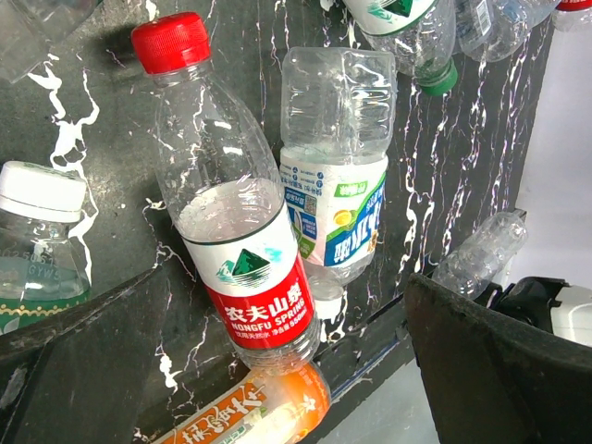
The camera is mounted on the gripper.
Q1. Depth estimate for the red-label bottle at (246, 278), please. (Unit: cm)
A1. I'd estimate 21.7cm.

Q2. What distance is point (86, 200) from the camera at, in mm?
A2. Point (86, 200) sits about 201mm away.

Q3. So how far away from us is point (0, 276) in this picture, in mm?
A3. 137mm or so.

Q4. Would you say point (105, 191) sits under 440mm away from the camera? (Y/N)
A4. Y.

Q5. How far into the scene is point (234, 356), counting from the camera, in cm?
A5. About 31.4cm.

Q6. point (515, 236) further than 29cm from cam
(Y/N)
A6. Y.

